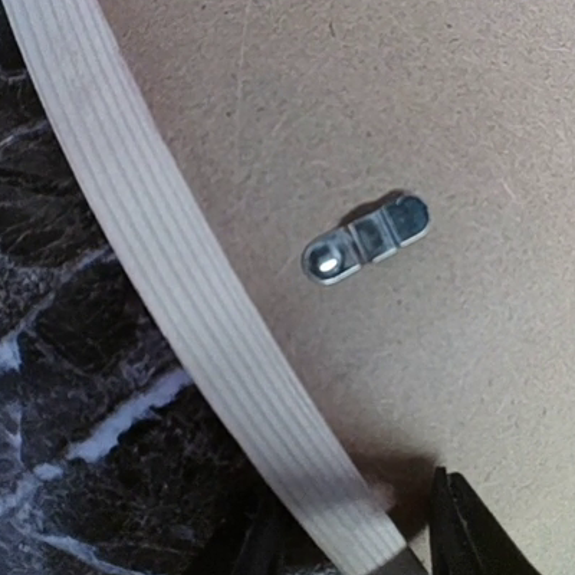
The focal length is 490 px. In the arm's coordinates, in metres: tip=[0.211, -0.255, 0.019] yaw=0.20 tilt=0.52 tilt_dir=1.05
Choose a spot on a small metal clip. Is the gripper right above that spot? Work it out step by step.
Small metal clip: pixel (378, 233)
Going straight down, the gripper lands at: (357, 497)
Gap right in the picture ≈ 0.007 m
Gap up in the picture ≈ 0.054 m
Picture right, in the arm's axes = (cos(yaw), sin(yaw)) = (cos(0.20), sin(0.20)) = (0.980, 0.199)
Picture up, in the arm's axes = (-sin(yaw), cos(yaw)) = (-0.199, 0.980)
Move = gap right × picture right + gap up × picture up = 0.007 × (0.980, 0.199) + 0.054 × (-0.199, 0.980) = (-0.004, 0.054) m
New position = tip + move = (0.211, -0.255) + (-0.004, 0.054) = (0.207, -0.201) m
Length of the move = √((-0.004)² + 0.054²) = 0.054 m
Lined up (within 0.02 m)? 0.054 ≥ 0.02, so no
